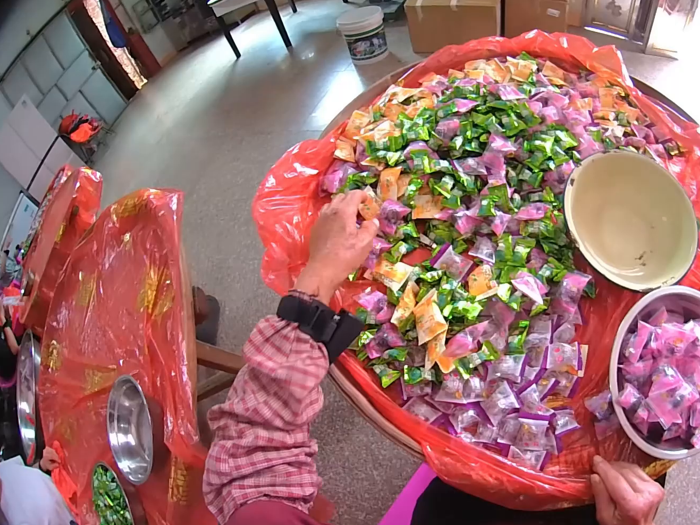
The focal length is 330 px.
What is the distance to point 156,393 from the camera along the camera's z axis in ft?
1.810

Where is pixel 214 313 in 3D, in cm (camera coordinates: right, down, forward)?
(-57.9, 20.2, 127.6)

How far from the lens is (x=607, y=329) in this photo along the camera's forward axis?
0.312 m

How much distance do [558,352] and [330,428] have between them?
87.2 cm

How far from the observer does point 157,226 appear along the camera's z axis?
2.352 ft

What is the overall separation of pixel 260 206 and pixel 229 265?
108.3 centimetres

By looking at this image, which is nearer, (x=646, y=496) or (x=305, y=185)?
(x=646, y=496)

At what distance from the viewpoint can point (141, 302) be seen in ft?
2.205

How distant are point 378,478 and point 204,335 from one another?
0.857 meters

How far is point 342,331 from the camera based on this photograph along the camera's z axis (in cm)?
35.4

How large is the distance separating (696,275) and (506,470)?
40.1 centimetres

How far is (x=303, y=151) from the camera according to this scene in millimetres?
512

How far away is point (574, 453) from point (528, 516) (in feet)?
0.373

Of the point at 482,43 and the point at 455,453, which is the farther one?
the point at 482,43

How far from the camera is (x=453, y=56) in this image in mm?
579

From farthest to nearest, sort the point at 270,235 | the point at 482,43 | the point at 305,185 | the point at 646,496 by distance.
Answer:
the point at 482,43, the point at 305,185, the point at 270,235, the point at 646,496

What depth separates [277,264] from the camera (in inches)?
18.04

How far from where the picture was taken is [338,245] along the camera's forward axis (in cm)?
35.2

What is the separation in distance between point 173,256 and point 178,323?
0.152 metres

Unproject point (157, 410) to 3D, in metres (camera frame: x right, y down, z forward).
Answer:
(-0.412, 0.281, 0.528)

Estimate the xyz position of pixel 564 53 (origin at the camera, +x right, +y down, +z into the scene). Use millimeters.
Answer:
(438, -484, 501)

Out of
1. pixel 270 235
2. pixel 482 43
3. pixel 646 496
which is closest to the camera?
pixel 646 496

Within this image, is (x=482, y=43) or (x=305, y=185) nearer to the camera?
(x=305, y=185)
